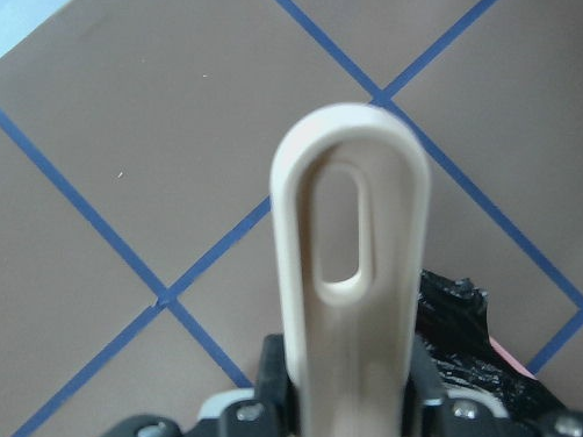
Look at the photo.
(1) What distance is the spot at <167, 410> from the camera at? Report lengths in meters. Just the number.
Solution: 0.413
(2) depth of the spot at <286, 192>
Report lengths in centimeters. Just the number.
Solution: 11.6
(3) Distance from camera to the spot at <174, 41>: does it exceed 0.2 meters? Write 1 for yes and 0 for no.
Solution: 1
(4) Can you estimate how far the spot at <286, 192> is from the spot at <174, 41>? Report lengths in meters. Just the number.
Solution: 0.382
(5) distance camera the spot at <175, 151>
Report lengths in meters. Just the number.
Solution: 0.444
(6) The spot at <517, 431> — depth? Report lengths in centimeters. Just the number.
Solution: 10.6
